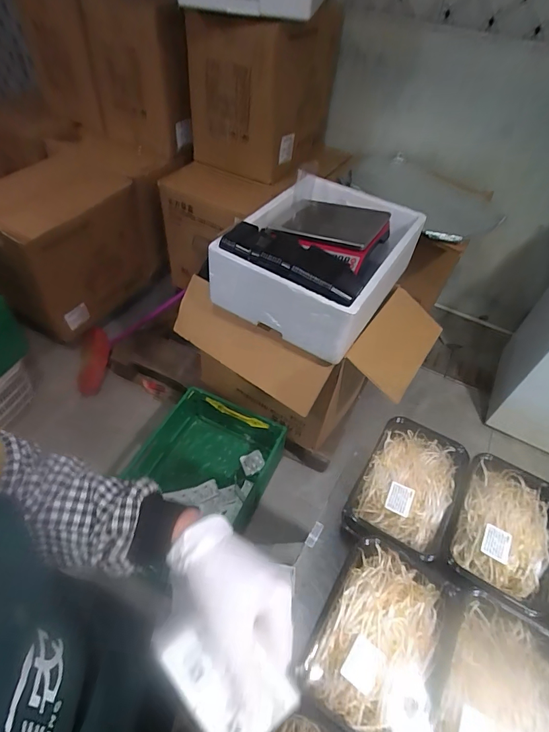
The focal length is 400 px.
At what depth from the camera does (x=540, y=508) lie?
53.5 centimetres

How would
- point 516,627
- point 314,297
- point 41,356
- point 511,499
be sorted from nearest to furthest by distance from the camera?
1. point 516,627
2. point 511,499
3. point 314,297
4. point 41,356

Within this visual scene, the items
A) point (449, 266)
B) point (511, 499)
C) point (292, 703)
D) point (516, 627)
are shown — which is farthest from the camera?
point (449, 266)

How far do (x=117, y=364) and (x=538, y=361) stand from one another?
5.393 ft

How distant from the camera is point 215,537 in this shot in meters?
0.304

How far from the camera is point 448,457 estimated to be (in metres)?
0.586

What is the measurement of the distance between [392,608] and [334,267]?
70.7 centimetres

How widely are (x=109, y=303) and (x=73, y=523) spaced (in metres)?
1.769

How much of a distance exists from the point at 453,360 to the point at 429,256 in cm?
66.3

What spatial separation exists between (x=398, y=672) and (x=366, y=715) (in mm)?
49

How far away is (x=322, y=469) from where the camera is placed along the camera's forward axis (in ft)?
4.895

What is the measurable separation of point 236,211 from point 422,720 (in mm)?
1448

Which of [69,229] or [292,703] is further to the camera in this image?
[69,229]

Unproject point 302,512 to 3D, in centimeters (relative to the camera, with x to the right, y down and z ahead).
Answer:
(9.7, 50.9, 140.3)

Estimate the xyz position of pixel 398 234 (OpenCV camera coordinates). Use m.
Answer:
(0.382, -0.407, 1.242)

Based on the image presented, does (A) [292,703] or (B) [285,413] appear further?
(B) [285,413]

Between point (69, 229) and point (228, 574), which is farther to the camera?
point (69, 229)

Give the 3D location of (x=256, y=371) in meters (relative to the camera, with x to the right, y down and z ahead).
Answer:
(-0.054, 0.017, 1.166)

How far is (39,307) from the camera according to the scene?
1577mm

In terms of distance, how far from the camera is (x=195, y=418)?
1626mm

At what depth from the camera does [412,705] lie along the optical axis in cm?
39.5

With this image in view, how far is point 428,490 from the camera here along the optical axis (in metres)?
0.533

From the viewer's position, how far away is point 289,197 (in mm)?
1252
